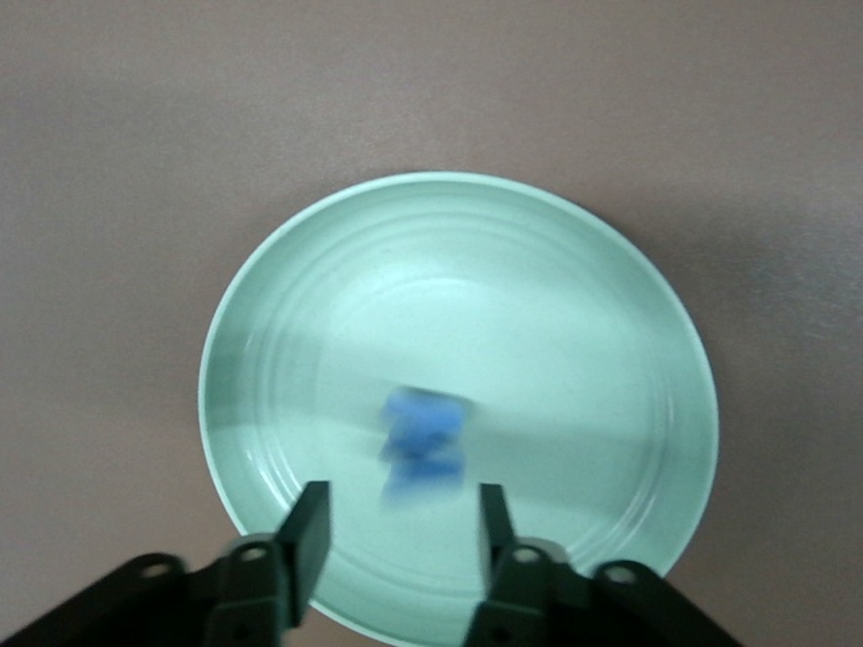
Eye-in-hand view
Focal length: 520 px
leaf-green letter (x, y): not visible
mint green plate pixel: x=567, y=309
